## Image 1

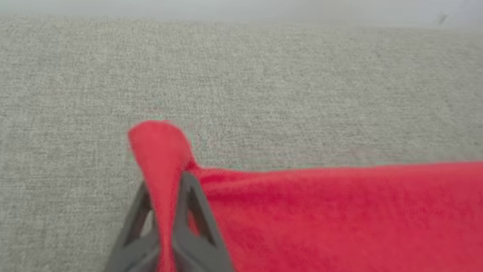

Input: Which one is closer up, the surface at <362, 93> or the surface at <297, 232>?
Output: surface at <297, 232>
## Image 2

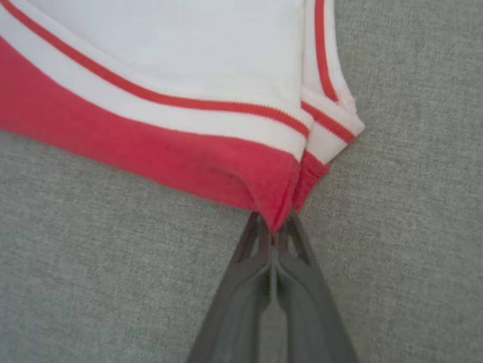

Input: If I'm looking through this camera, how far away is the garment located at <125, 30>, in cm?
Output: 12.9
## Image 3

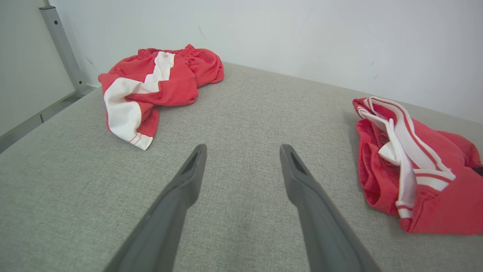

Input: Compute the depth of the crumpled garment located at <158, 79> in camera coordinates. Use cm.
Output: 27.0
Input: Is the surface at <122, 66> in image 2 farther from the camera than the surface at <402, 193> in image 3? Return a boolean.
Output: False
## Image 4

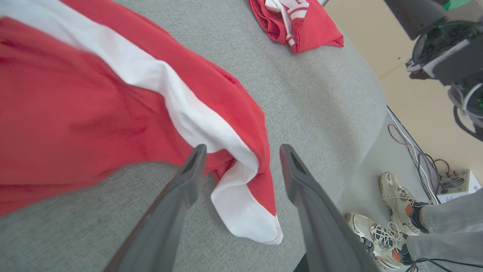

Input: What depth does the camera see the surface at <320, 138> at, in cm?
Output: 24.5
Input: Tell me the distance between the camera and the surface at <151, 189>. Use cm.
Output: 14.0
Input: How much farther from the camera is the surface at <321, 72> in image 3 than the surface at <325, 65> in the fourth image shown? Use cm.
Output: 26.8
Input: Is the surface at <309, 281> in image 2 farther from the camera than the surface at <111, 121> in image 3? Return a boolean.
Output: False
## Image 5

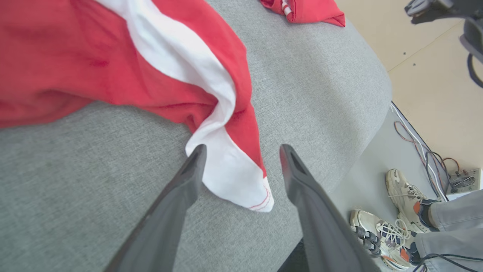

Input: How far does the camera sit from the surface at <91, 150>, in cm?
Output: 11.9
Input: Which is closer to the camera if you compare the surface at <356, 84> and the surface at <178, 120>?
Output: surface at <178, 120>
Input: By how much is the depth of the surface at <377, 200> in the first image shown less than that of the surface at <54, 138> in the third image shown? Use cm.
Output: 6.6
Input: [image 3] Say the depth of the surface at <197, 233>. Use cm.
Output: 15.4
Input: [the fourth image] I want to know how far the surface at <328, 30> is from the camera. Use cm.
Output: 34.1
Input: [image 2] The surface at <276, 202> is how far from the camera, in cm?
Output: 9.3
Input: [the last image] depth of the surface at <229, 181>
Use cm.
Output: 14.3
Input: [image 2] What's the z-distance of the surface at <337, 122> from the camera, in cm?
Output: 10.5
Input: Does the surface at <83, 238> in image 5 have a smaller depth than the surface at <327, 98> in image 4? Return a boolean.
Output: True
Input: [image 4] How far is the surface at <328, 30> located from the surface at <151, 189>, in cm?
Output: 38.8
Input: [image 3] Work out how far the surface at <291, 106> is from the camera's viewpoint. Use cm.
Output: 29.7
